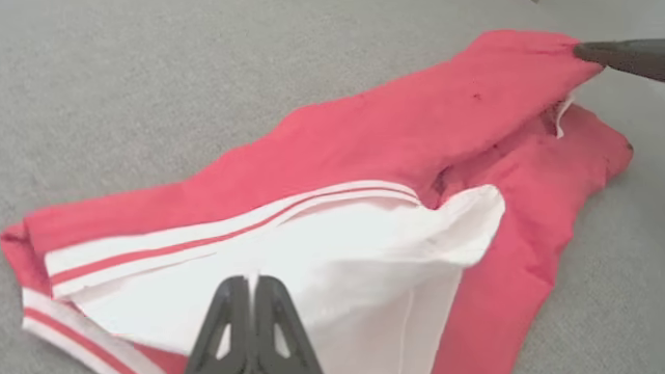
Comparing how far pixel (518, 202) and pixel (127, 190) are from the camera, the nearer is pixel (127, 190).
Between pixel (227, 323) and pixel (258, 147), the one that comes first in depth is pixel (227, 323).
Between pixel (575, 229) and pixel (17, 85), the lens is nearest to pixel (17, 85).
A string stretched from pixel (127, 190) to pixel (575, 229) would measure 28.1cm.
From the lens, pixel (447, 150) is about 28.5cm away.
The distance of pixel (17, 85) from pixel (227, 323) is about 22.0cm.
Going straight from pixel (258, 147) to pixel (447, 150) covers 10.3cm.
